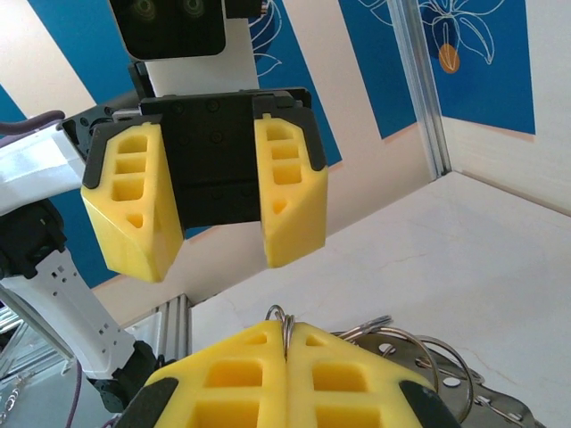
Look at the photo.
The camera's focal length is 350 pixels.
> Tell me: point x=200, y=43 or point x=475, y=97, which is nearer the camera?
Point x=200, y=43
> Tell me: point x=307, y=105 or point x=347, y=372, which is nearer the camera?
Point x=347, y=372
> Tell me: point x=59, y=297 or point x=508, y=160, which is nearer the camera?
Point x=59, y=297
> How far into the scene is point x=464, y=41, counting from the camera, in centimetres?
Approx. 64.1 cm
> Report the point-to-point distance between point x=347, y=372 and point x=59, y=297. Report lengths in centimetres.
Approx. 46.8 cm
> Determine the distance from point x=200, y=43 to point x=464, y=41. Report lengths in centimetres.
Approx. 66.4 cm
